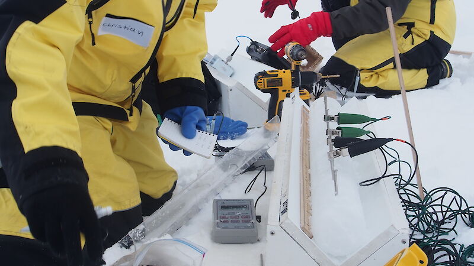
the name tag located at [127, 29] major axis length: 0.4 ft
the blue glove located at [186, 122] breadth: 0.4 ft
the yellow drill located at [286, 80] max extent: 0.8 ft
more remote of the red glove located at [302, 31] and the name tag located at [127, 29]: the red glove
